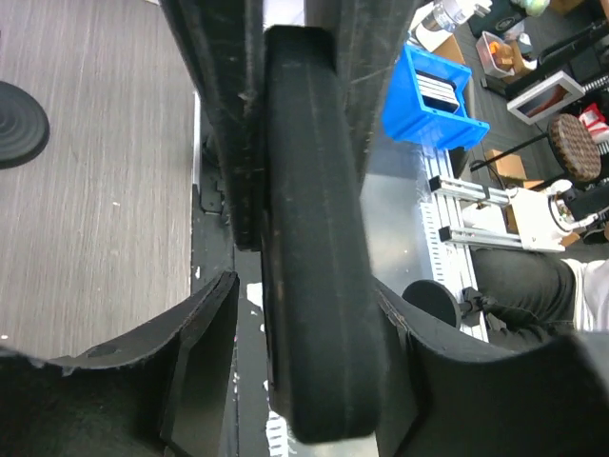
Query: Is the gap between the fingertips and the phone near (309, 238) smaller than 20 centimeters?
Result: Yes.
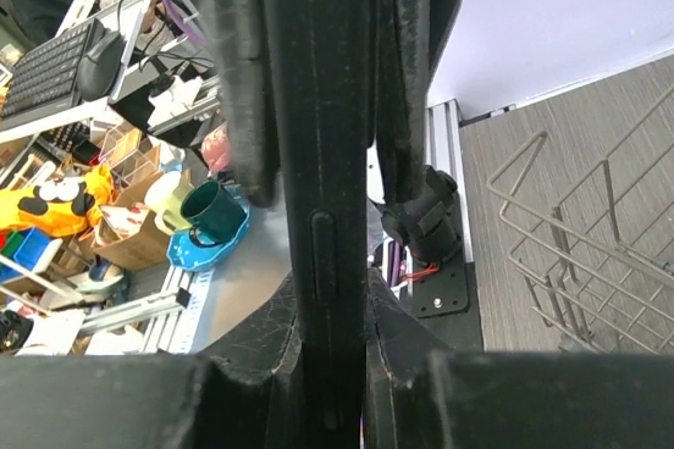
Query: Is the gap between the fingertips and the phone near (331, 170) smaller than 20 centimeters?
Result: Yes.
